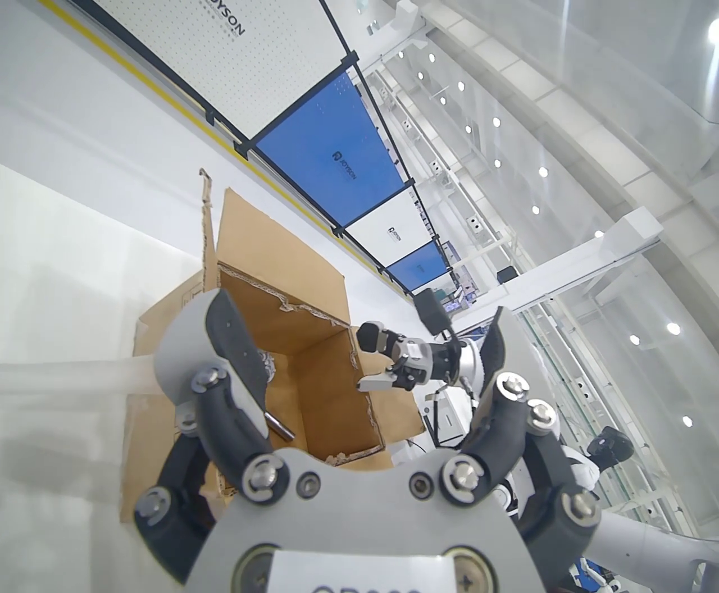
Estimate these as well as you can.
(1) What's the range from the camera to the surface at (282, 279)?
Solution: approximately 0.40 m
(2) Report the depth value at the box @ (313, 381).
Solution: approximately 0.54 m
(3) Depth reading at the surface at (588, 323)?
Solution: approximately 7.50 m
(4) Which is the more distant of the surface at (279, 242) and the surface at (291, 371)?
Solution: the surface at (291, 371)
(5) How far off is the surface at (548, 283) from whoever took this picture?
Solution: approximately 6.41 m
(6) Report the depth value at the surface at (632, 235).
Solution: approximately 5.30 m
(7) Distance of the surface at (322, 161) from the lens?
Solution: approximately 2.48 m
